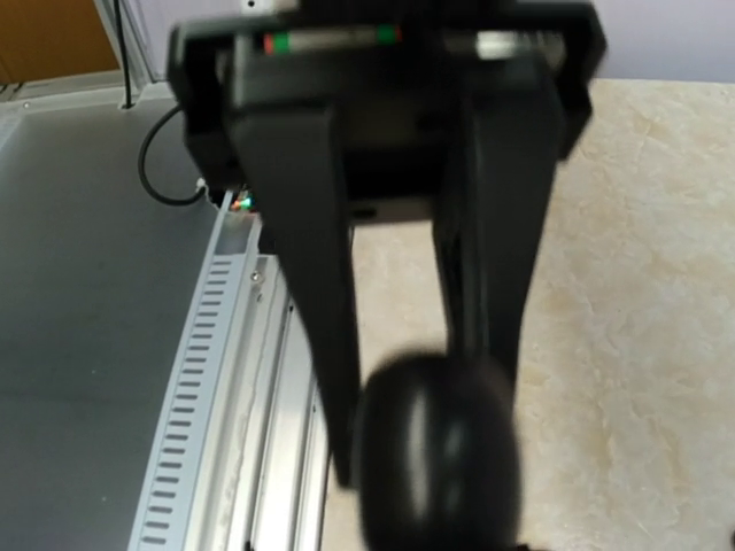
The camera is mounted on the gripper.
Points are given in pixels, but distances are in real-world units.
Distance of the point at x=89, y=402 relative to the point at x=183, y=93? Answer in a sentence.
A straight line from the point at x=183, y=93 to the point at x=89, y=402 would be 38cm long.
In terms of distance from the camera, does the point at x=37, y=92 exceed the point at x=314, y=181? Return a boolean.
True
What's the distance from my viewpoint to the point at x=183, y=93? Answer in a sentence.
From the lens, the point at x=183, y=93 is about 13cm away.
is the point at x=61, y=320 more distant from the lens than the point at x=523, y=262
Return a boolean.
True
